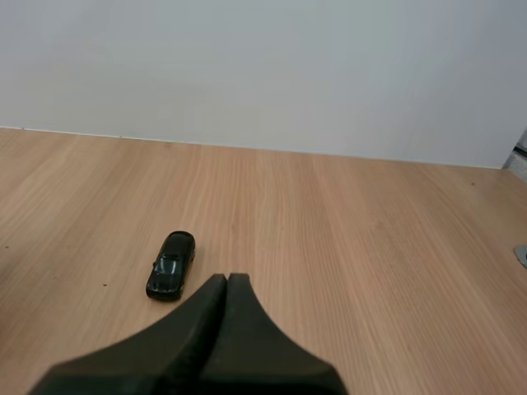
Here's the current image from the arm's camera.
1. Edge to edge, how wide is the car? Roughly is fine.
3 cm
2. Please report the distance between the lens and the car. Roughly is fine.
26 cm
